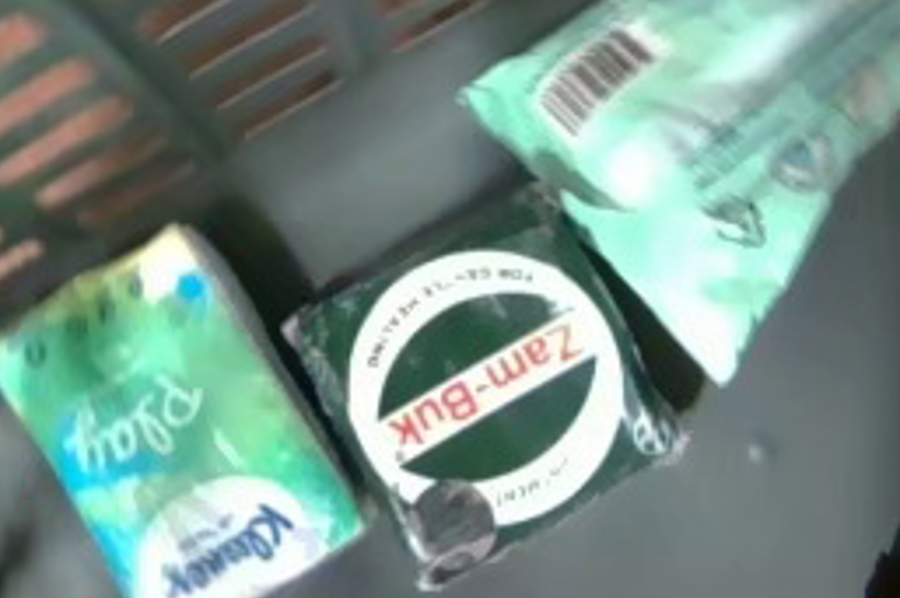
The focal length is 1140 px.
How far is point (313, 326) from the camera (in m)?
0.239
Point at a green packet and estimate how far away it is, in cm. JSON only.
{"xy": [134, 372], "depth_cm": 23.1}
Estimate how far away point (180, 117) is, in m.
0.215
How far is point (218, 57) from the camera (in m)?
0.195
